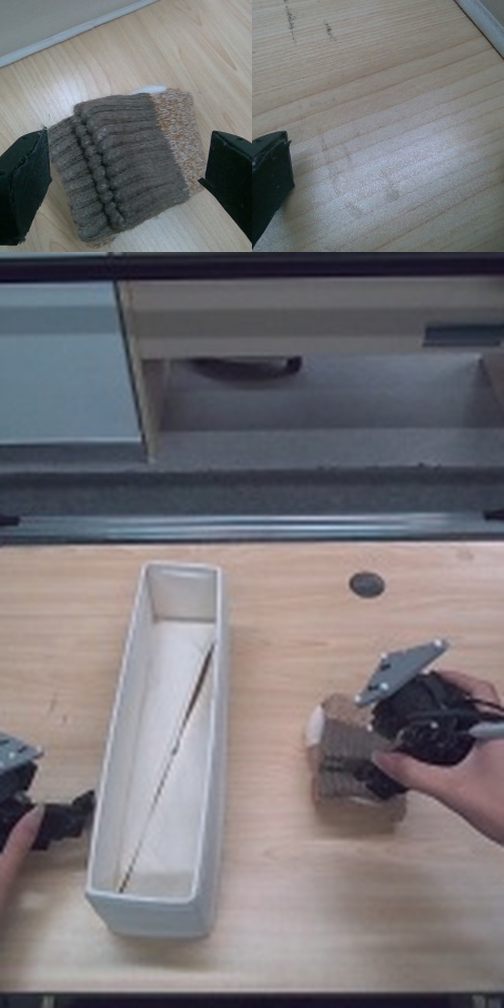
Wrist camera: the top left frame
### What gripper opening do I need for the folded brown knit sock near x=130, y=167 in m? Answer in JSON.
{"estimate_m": 0.081}

### Estimate depth: the folded brown knit sock near x=130, y=167. Use m. Answer in JSON.
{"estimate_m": 0.146}

